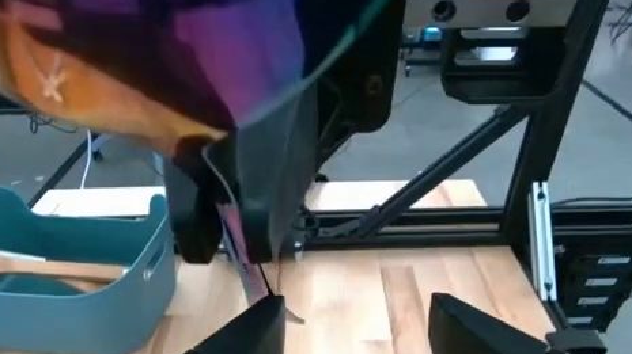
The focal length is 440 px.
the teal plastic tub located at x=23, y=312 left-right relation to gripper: left
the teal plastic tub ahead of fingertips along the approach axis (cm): 28.5
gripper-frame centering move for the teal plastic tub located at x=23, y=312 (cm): 30.4 to the left and 16.0 down
